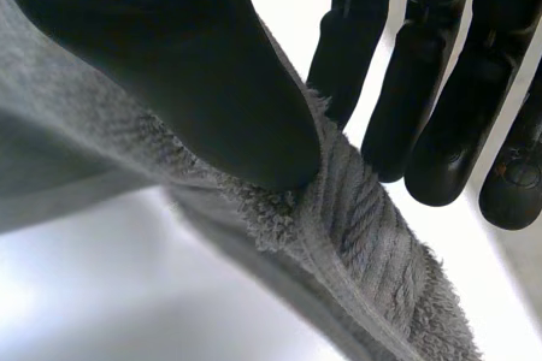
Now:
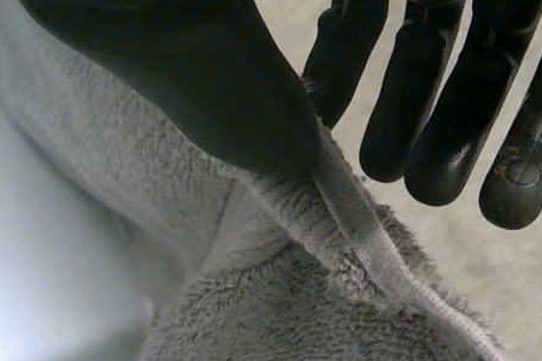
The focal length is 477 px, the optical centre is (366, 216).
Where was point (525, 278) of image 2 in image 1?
out of view
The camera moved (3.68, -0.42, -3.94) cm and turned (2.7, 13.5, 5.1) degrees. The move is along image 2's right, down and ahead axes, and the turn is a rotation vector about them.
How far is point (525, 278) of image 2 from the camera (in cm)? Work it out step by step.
Same point in image 1: out of view, so can't triangulate
Depth ≈ 69.7 cm
